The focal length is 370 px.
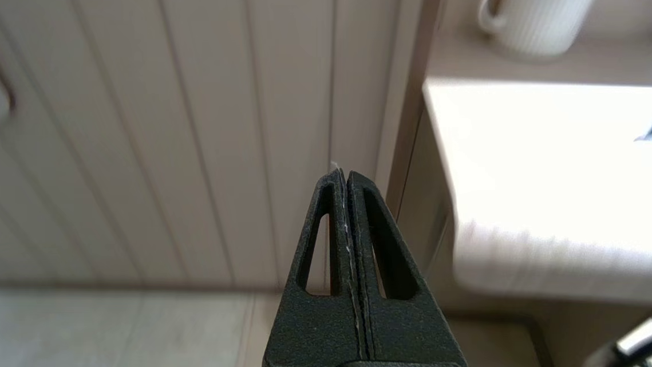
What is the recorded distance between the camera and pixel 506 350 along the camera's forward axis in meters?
0.88

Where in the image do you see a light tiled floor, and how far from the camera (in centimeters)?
[88, 338], 76.3 centimeters

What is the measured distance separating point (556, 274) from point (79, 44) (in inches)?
24.46

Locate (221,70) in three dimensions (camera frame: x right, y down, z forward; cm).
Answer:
(-15.0, -16.3, 53.6)

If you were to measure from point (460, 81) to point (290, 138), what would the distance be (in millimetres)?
296

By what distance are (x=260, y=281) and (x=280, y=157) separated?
0.35m

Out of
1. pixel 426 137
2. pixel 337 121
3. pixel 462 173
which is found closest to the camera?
pixel 462 173

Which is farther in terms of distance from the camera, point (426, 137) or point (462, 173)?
point (426, 137)

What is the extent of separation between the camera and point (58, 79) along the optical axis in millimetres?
542

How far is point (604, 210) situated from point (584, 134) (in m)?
0.08

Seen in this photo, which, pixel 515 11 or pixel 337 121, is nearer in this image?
pixel 515 11

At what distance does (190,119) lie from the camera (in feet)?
1.91

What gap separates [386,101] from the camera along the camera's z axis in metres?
0.55

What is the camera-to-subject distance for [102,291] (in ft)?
2.75

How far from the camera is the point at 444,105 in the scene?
0.34 meters

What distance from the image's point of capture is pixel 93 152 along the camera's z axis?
24.26 inches

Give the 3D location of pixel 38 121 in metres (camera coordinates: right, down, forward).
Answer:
(-0.464, -0.100, 0.583)

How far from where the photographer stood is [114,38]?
1.666 ft
